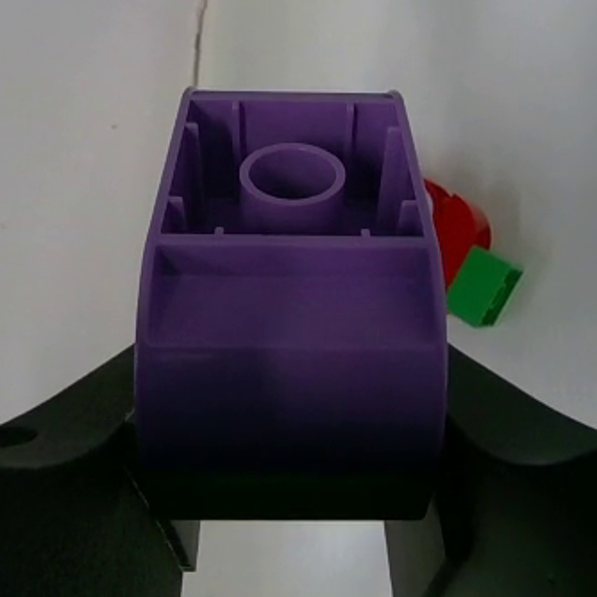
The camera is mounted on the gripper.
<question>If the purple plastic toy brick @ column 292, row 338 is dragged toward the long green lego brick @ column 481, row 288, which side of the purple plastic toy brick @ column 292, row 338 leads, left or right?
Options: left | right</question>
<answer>right</answer>
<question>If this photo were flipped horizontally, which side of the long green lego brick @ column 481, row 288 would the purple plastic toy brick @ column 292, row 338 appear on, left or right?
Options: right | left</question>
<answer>right</answer>
